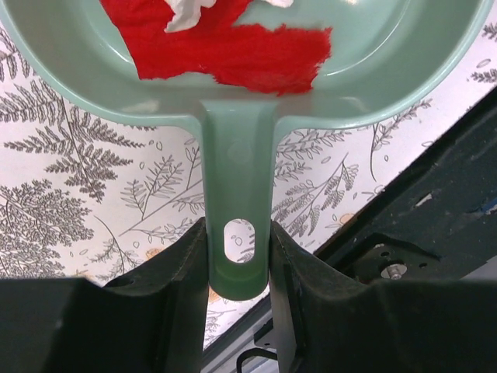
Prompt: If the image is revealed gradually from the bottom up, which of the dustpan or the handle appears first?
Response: the handle

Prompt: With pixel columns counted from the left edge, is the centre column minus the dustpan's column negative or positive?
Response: negative

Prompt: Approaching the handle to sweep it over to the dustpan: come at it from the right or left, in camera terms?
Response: left

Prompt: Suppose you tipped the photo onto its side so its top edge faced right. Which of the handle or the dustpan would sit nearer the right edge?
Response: the dustpan

